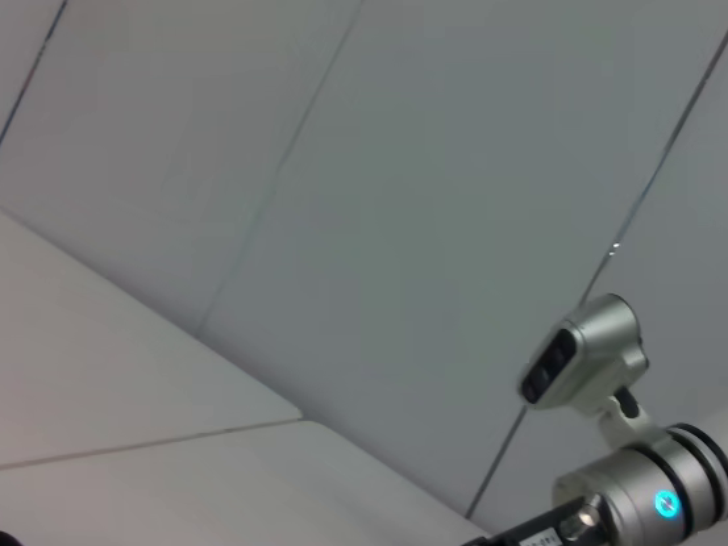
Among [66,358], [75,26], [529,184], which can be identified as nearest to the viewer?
[66,358]

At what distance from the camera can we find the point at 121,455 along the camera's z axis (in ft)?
1.93

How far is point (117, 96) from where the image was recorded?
3.464 feet

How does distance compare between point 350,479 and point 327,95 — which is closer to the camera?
point 350,479

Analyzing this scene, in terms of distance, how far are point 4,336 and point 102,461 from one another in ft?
0.63

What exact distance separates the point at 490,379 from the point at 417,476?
134 mm

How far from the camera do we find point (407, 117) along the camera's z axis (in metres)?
0.92

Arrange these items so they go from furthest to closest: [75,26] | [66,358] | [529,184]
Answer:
[75,26]
[529,184]
[66,358]

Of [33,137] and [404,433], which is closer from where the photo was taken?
[404,433]

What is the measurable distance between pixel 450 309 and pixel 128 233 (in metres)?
0.44

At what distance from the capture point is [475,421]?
866mm

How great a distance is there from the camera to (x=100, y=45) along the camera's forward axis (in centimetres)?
107.0

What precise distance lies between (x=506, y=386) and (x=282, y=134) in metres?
0.40

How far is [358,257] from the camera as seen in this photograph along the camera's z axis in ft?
3.04

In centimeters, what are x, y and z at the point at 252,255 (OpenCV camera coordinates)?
(-13.7, -2.1, 97.6)

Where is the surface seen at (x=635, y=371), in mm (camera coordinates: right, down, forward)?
(190, 69, 571)

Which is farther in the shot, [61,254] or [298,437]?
[61,254]

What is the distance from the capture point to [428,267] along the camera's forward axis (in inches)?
35.36

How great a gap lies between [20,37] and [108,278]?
34.1 centimetres

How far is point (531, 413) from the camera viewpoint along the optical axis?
846 millimetres

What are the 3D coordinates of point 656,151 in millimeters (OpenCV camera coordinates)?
(298, -124, 828)

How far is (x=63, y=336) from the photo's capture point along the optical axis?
75.9 centimetres

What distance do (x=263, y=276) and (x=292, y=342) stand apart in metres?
0.09
